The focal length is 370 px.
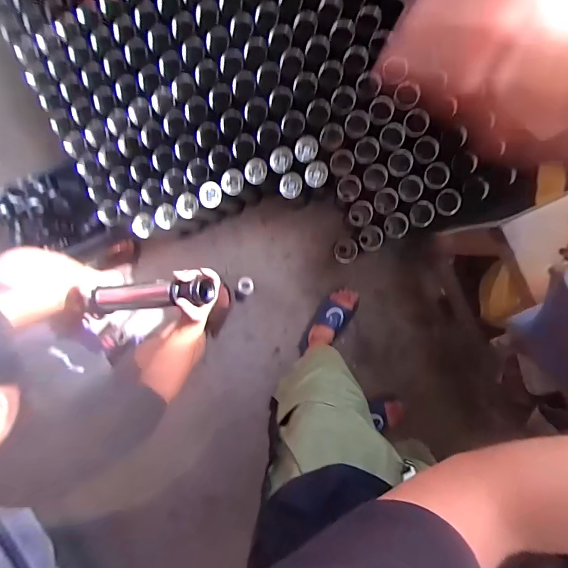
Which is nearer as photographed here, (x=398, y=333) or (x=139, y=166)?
(x=139, y=166)

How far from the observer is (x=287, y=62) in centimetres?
103.4

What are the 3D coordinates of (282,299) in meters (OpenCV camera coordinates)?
(-0.007, 0.059, 1.369)

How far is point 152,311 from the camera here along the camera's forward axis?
55.96 inches

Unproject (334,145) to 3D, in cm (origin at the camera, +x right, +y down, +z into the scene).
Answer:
(14.1, -38.6, 102.7)

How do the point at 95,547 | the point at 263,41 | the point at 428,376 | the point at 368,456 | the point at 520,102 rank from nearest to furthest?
the point at 520,102 < the point at 368,456 < the point at 263,41 < the point at 428,376 < the point at 95,547

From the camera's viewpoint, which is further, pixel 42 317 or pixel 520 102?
pixel 42 317

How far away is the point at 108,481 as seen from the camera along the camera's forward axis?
1595 mm

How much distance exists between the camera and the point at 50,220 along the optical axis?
122.1 cm

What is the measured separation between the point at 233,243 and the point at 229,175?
1.135ft

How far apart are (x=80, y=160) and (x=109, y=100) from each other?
20.2 cm

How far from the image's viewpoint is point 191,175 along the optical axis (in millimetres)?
1086

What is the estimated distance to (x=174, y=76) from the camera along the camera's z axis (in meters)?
1.076

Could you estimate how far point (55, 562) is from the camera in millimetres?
1573

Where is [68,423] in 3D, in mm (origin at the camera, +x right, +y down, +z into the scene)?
(-497, 321, 850)

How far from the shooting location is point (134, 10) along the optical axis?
1.076 metres

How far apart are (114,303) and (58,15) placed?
36.13 inches

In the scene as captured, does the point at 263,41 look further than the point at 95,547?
No

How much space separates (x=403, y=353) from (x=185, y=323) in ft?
2.805

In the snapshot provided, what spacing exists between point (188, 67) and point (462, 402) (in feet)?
4.582

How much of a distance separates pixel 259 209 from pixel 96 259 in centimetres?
64.4

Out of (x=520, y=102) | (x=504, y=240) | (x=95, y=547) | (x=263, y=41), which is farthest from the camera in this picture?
(x=95, y=547)

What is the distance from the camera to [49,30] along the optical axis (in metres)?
1.115
